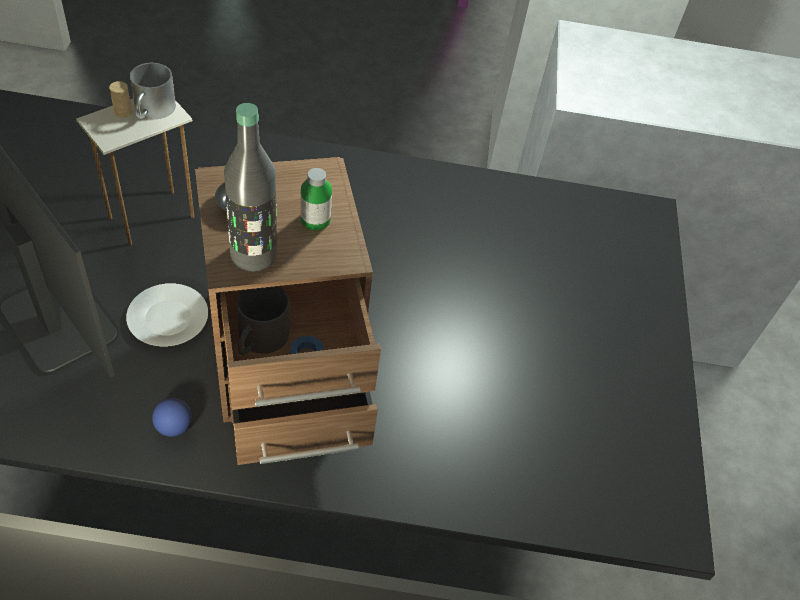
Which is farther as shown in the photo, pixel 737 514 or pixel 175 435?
pixel 737 514

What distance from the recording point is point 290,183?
1.553m

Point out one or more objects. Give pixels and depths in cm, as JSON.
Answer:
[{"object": "bottle", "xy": [315, 200], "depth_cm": 143.3}, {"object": "mug", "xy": [152, 97], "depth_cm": 175.5}]

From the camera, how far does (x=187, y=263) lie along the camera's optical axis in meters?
1.947

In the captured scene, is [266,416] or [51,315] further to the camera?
[51,315]

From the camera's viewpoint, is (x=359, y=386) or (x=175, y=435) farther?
(x=175, y=435)

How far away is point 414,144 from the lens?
344.7cm

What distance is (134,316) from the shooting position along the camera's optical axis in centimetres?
182.8

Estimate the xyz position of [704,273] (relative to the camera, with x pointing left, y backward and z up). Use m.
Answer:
(-0.899, -2.579, 0.078)

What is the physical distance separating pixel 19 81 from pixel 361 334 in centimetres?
261.4

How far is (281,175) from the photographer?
61.55 inches

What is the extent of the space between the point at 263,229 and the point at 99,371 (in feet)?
2.017

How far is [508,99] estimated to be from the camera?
3031 millimetres

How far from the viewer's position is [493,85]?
3.734 metres

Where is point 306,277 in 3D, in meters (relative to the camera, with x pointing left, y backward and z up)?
(0.152, -1.422, 0.037)

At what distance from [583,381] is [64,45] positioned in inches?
108.02

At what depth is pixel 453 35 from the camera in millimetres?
3933

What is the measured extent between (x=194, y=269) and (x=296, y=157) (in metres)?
0.435
